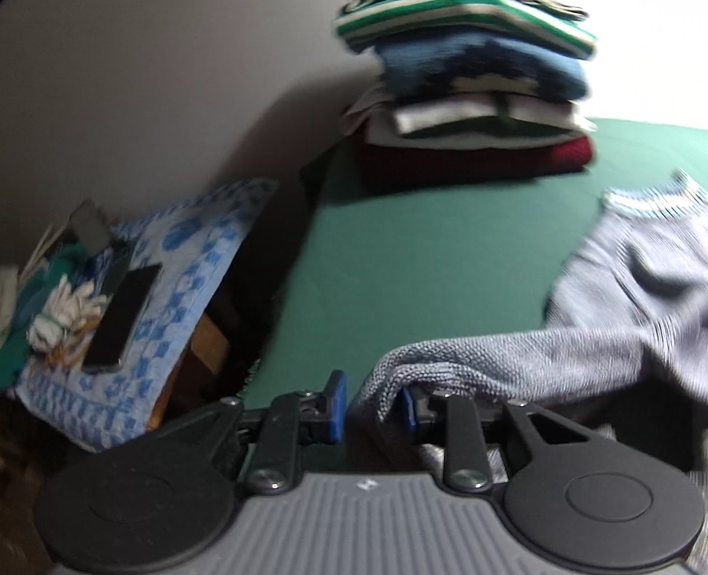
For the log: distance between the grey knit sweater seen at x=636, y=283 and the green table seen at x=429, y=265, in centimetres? ~17.7 cm
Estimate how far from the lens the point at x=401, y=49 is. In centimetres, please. ~24.8 cm
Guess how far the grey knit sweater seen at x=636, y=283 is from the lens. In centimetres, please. ~20.0 cm
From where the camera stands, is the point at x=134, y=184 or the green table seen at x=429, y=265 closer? the green table seen at x=429, y=265
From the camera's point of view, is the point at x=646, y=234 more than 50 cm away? nope
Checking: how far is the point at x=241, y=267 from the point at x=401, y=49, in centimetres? ~47.0 cm
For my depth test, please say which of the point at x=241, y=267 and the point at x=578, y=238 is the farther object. the point at x=241, y=267
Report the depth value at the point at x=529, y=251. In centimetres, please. ~26.3 cm
